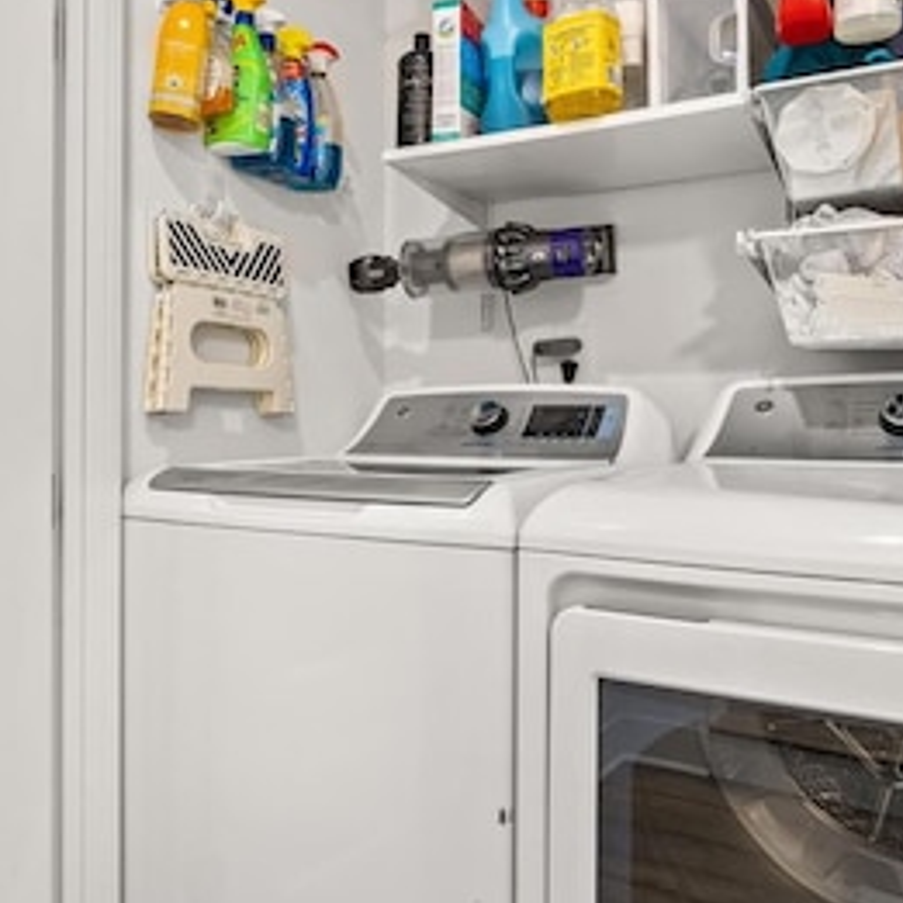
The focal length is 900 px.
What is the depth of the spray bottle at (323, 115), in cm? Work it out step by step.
Edges: (324, 41), (327, 192)
True size ≈ 28.6 cm
Size in pixels = √((327 - 324)² + (192 - 41)²) = 151 px
Distance from the camera = focal length · true size / size in pixels = 900 · 28.6 / 151 = 170.5 cm
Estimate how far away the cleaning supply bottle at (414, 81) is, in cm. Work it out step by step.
Edges: (415, 32), (415, 146)
True size ≈ 21.4 cm
Size in pixels = 146 - 32 = 114 px
Distance from the camera = focal length · true size / size in pixels = 900 · 21.4 / 114 = 168.9 cm
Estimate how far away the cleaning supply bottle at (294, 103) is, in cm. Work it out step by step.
Edges: (294, 23), (291, 184)
True size ≈ 28.8 cm
Size in pixels = √((294 - 291)² + (184 - 23)²) = 161 px
Distance from the camera = focal length · true size / size in pixels = 900 · 28.8 / 161 = 161.0 cm
